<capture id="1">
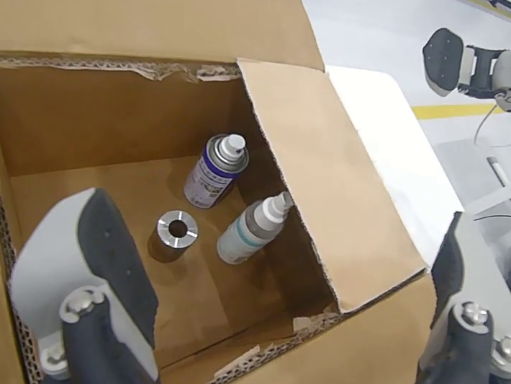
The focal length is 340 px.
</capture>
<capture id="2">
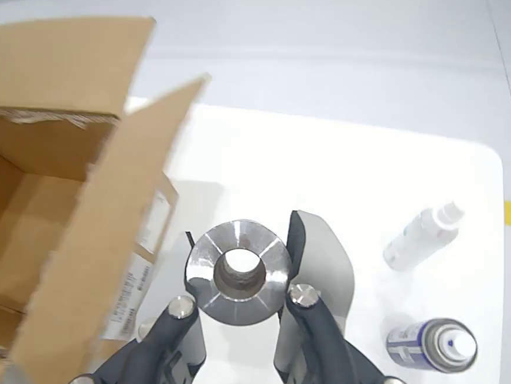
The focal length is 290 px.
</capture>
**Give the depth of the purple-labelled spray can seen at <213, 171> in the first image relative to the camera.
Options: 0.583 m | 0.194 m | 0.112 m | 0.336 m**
0.336 m

